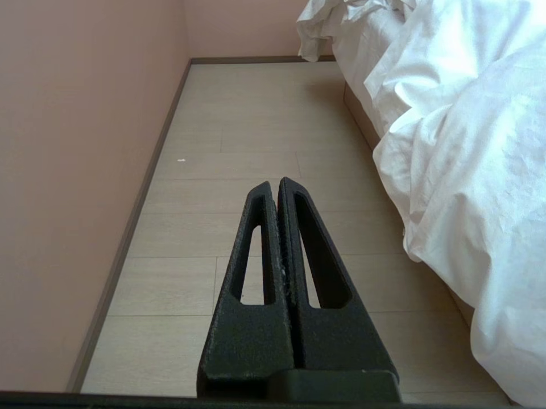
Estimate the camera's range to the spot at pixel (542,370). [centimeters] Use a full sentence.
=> From the lens, the spot at pixel (542,370) is about 43.8 centimeters away.
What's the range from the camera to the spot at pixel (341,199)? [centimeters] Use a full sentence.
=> The estimated depth of the spot at pixel (341,199) from the camera is 125.4 centimeters.
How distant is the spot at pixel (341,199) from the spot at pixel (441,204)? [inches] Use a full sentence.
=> The vector from the spot at pixel (441,204) to the spot at pixel (341,199) has a length of 28.7 inches.
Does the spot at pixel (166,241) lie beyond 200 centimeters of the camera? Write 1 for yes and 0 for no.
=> 0
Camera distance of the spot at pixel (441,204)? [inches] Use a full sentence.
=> The spot at pixel (441,204) appears at a camera distance of 20.7 inches.
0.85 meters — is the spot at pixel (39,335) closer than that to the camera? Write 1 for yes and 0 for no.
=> 1
